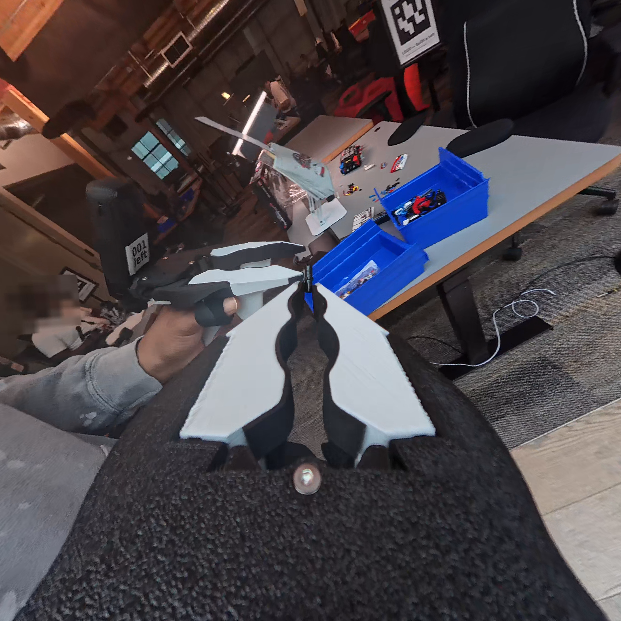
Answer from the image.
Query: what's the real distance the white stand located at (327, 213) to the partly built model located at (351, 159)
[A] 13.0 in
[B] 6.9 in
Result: [A] 13.0 in
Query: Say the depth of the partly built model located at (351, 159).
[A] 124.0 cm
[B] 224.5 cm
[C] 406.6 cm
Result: [A] 124.0 cm
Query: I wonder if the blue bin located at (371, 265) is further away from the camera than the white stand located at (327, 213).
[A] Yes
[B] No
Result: [B] No
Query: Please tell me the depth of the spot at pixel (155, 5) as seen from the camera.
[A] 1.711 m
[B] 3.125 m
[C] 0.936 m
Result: [B] 3.125 m
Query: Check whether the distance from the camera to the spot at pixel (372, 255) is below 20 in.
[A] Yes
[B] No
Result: [B] No
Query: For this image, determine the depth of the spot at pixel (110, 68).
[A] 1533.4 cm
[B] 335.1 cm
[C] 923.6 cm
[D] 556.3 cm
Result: [B] 335.1 cm
